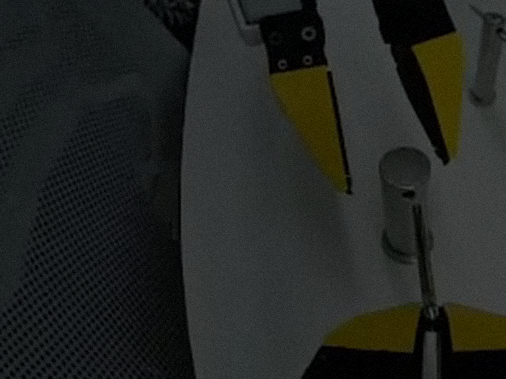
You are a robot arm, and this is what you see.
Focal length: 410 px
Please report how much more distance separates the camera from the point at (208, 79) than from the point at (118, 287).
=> 91 millimetres
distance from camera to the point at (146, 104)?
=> 307 millimetres
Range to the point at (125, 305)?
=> 224 millimetres
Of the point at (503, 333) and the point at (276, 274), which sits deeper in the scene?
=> the point at (276, 274)
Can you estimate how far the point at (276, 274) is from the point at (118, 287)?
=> 96 millimetres
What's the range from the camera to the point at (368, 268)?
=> 192 millimetres
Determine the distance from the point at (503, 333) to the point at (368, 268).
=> 113 millimetres
